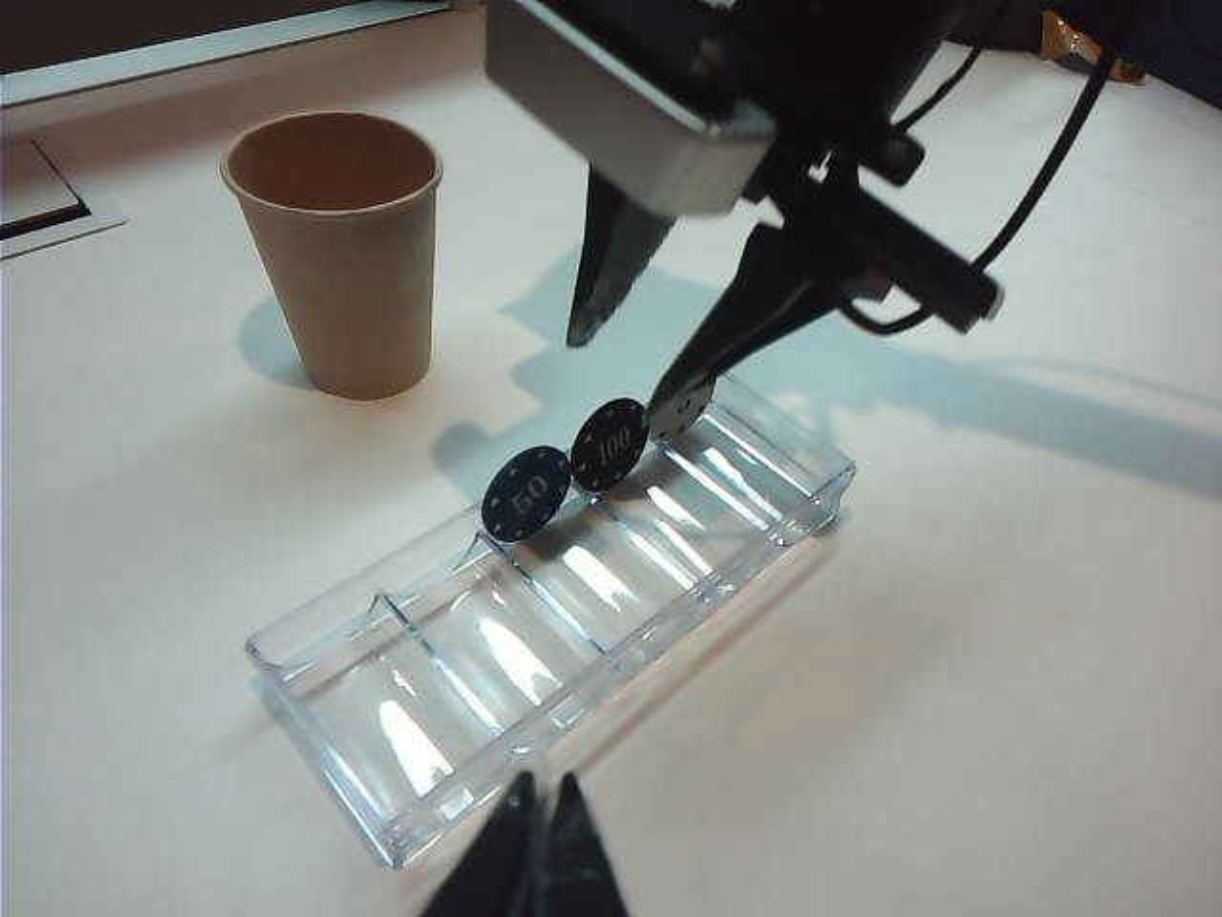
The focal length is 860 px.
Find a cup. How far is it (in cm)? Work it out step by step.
Location: (340, 249)
Edges: (271, 284), (435, 214)
Size in the image = √((435 - 271)² + (284 - 214)²) = 178 px
Real size ≈ 6.5 cm
Distance from the camera = focal length · real size / size in the image = 860 · 6.5 / 178 = 31.4 cm
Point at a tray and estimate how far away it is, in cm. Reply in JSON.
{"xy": [365, 717], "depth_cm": 26.1}
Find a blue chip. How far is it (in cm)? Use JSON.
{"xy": [526, 495], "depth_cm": 29.9}
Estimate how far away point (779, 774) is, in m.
0.262
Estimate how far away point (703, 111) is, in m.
0.184
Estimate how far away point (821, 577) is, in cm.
31.5
